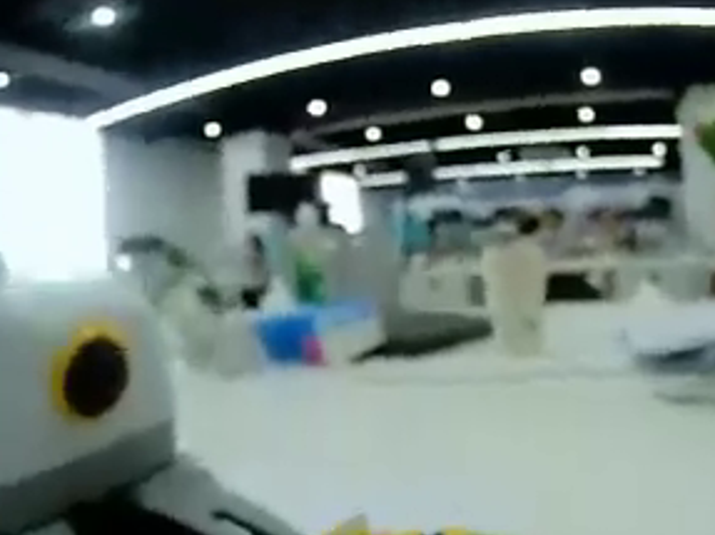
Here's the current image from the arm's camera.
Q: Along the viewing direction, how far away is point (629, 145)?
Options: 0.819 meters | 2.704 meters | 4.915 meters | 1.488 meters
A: 4.915 meters
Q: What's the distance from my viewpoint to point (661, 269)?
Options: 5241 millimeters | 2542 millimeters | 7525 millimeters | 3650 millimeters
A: 2542 millimeters
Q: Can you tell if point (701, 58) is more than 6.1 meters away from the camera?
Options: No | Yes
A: No
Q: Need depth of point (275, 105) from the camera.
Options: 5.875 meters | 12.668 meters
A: 5.875 meters
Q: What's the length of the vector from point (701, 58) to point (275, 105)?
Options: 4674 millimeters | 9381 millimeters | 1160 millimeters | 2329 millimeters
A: 4674 millimeters
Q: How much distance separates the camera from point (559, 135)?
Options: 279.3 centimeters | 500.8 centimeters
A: 500.8 centimeters
